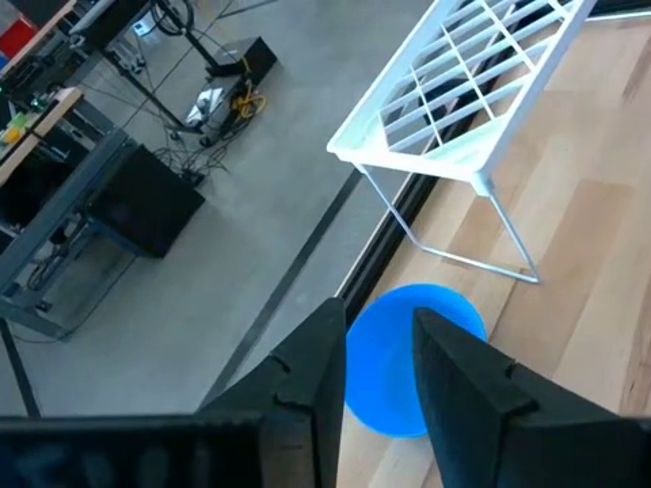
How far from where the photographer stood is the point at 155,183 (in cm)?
247.4

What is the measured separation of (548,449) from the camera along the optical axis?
49 millimetres

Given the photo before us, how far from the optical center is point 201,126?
305.8 centimetres

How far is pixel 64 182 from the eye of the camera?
2.533 metres

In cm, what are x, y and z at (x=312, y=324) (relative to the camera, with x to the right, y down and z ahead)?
(-0.3, 1.7, 9.3)

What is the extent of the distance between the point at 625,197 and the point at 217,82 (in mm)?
3373

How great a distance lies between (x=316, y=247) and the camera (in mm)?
1839

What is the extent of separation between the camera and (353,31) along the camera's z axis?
9.316 feet

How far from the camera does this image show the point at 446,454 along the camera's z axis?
0.082 m

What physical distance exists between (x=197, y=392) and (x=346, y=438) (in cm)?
155.9

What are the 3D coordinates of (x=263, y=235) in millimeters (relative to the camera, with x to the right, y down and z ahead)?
(-295, -42, 2122)

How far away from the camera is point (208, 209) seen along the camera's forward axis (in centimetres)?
259.3

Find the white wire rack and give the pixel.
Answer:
(471,82)

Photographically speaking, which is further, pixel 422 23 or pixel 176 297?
pixel 176 297

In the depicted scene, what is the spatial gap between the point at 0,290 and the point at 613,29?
9.548 feet

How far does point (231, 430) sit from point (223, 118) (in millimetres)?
3258

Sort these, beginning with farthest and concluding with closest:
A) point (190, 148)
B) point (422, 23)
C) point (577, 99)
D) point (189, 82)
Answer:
point (189, 82)
point (190, 148)
point (577, 99)
point (422, 23)

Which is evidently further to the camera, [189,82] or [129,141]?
[189,82]
